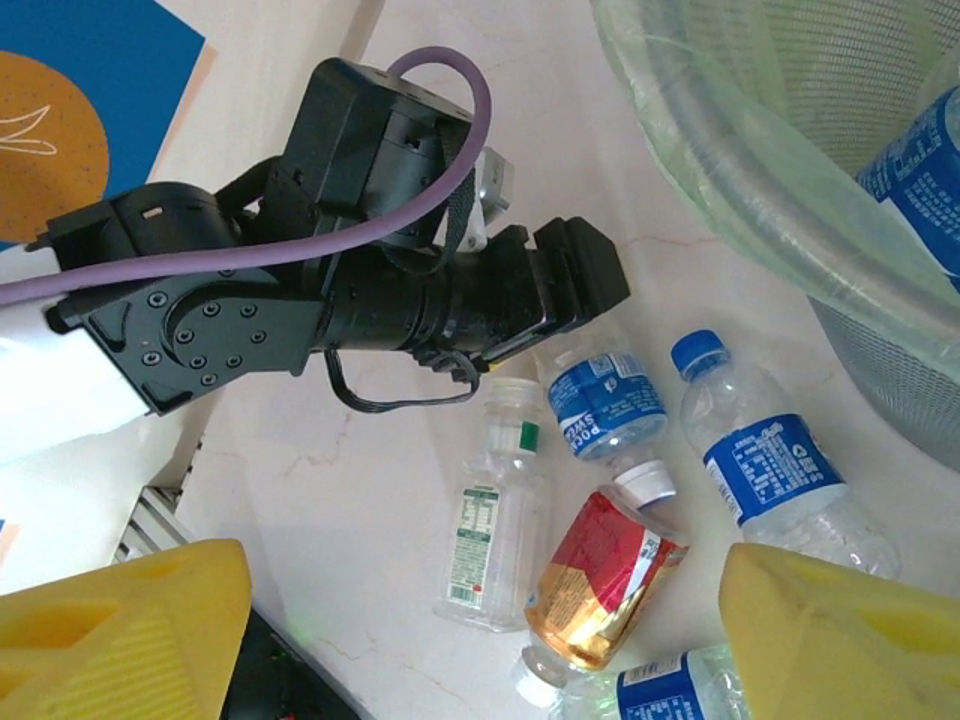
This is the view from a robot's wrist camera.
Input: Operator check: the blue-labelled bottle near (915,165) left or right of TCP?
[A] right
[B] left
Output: A
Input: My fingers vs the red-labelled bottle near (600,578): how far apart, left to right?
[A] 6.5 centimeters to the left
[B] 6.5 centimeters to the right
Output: B
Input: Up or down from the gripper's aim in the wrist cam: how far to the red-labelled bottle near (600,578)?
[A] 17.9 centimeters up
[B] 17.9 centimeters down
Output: B
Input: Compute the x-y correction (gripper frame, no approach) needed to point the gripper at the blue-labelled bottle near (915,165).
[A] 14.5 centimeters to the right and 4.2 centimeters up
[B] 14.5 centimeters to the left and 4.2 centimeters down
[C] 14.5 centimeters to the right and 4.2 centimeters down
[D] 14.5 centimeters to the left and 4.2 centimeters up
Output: A
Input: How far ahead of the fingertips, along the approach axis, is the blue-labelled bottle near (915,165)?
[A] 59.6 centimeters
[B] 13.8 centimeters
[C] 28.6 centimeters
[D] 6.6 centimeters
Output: B
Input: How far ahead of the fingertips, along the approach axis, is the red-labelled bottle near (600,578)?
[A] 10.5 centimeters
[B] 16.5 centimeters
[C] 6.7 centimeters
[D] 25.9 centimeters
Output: B
